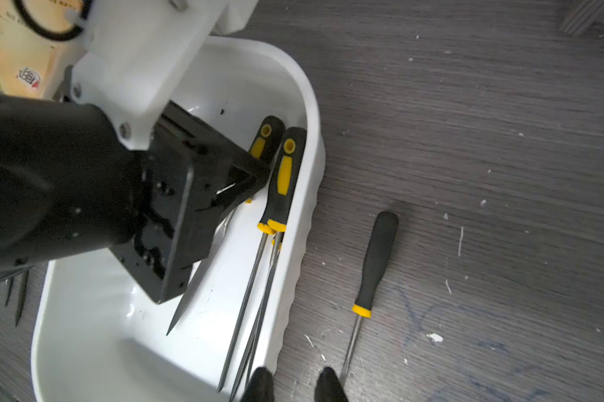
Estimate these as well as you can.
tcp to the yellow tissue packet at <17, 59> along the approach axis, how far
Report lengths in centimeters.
21.8 cm
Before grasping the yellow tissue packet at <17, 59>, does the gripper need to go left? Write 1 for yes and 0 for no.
1
